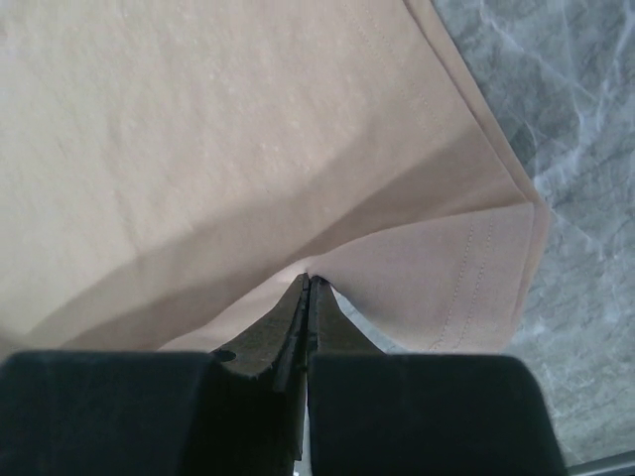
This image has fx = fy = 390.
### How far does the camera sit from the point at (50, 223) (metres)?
0.270 metres

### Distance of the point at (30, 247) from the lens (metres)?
0.285 metres

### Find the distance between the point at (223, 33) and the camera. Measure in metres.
0.192 metres

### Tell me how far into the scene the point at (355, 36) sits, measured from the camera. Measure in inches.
7.1 inches

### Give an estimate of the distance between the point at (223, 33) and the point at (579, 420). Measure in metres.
0.309 metres

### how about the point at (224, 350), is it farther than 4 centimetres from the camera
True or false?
true

